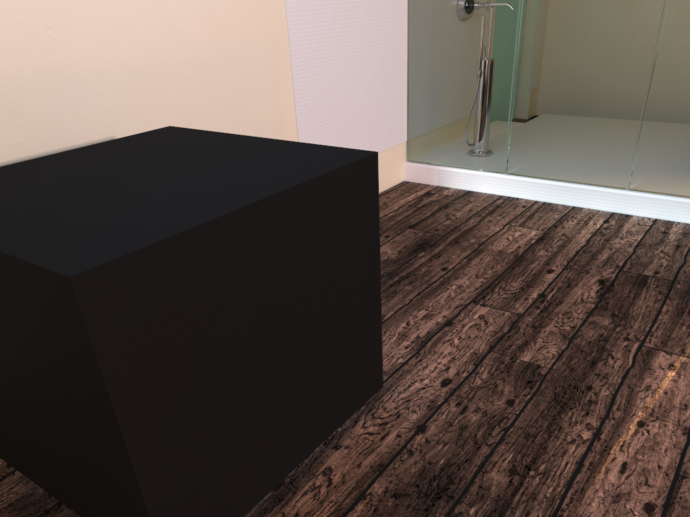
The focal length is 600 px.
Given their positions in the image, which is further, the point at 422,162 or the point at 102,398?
the point at 422,162

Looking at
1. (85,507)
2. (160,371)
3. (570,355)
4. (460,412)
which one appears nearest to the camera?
(160,371)

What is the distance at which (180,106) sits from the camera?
235cm

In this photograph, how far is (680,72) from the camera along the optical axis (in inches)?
112

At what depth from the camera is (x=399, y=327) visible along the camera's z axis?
225 centimetres

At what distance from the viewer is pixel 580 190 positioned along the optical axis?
331 cm

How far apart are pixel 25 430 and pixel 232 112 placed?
1608mm

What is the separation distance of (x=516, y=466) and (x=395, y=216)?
1.96 meters

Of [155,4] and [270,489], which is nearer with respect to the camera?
[270,489]

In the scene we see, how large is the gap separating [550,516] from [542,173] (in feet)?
7.84

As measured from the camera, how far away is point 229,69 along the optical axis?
2509 millimetres

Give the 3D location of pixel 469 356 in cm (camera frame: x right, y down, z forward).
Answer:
(43, 26, 206)

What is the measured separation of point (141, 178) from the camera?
1393 mm

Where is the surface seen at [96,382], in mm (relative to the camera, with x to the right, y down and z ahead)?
(-433, 175, 1039)

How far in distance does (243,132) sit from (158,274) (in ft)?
5.73

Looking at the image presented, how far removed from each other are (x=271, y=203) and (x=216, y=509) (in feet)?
2.38

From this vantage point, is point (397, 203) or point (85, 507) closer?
point (85, 507)

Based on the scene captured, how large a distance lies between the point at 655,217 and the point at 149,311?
2.91 metres

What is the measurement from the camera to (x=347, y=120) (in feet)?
10.7

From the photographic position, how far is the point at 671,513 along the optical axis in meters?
1.44

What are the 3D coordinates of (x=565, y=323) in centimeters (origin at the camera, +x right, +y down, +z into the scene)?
(82, 15, 223)

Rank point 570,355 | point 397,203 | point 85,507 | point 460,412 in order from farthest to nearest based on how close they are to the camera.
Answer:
point 397,203, point 570,355, point 460,412, point 85,507

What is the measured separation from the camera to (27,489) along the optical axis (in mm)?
1598
